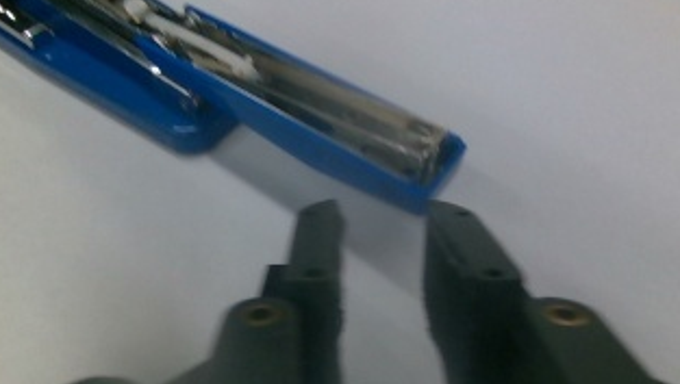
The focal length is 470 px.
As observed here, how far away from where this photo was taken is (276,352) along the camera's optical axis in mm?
62

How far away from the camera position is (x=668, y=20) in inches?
9.14

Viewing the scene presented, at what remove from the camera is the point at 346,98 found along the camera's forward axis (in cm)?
13.9

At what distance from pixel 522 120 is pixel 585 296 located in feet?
0.247

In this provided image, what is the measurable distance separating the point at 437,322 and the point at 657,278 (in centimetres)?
10.2

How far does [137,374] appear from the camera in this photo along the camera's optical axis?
128 millimetres

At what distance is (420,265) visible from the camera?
0.151 m

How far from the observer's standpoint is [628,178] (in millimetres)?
174

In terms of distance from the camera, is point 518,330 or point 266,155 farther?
point 266,155

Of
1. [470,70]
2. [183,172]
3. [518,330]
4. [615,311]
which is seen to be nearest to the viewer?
[518,330]

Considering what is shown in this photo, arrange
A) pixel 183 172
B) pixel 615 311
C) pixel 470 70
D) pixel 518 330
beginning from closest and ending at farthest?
pixel 518 330 < pixel 615 311 < pixel 183 172 < pixel 470 70

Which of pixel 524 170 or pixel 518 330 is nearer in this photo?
pixel 518 330

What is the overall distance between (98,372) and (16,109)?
0.116m

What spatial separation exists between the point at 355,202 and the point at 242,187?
0.131 ft

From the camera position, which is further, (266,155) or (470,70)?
(470,70)

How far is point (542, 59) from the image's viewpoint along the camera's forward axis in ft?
0.695

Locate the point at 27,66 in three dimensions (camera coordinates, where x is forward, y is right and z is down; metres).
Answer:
(0.199, -0.131, -0.053)

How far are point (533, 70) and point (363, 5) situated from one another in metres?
0.085

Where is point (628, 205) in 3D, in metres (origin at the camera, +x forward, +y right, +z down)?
(0.167, 0.103, 0.005)

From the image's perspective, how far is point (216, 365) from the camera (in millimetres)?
59

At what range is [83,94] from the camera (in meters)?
0.189

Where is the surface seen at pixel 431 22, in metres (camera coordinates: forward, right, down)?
(0.225, 0.043, -0.080)

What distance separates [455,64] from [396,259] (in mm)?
101
